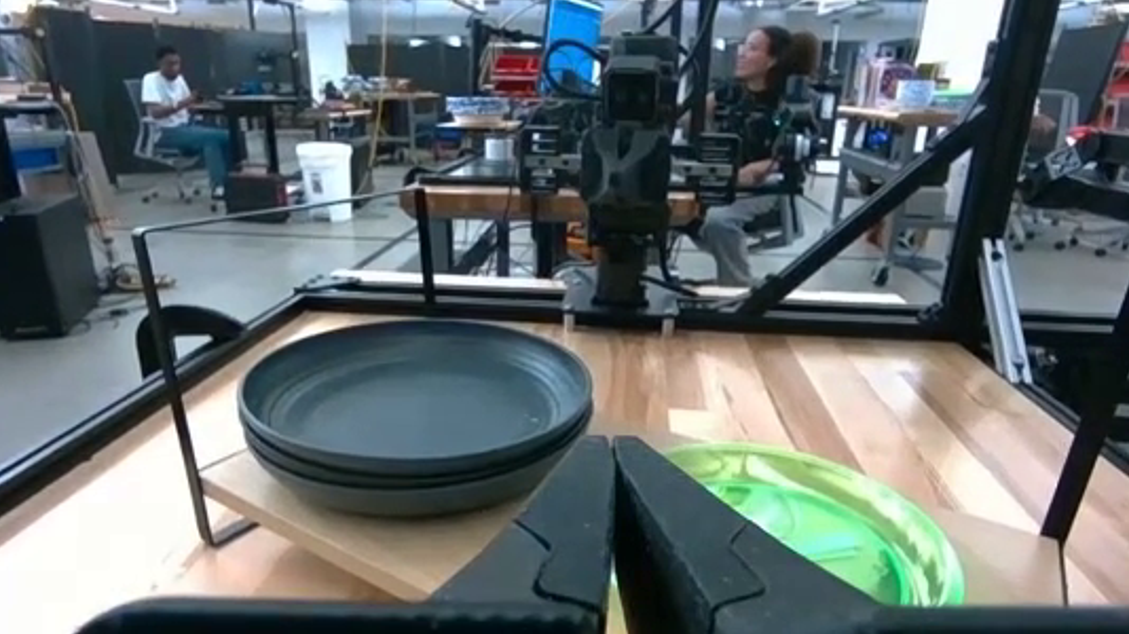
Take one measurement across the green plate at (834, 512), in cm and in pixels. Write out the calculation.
Real size ≈ 13.4 cm
Edges: (722, 444), (962, 595)
Apparent size = √((962 − 722)² + (595 − 444)²) = 284 px
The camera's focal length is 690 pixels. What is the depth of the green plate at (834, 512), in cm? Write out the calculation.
Distance = focal length × real size ÷ apparent size = 690 × 13.4 ÷ 284 = 32.6 cm
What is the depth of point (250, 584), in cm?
37.0
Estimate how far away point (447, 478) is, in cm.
33.7
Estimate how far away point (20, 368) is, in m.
2.959
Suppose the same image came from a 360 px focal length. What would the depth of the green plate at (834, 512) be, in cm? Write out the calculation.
Distance = focal length × real size ÷ apparent size = 360 × 13.4 ÷ 284 = 17.0 cm
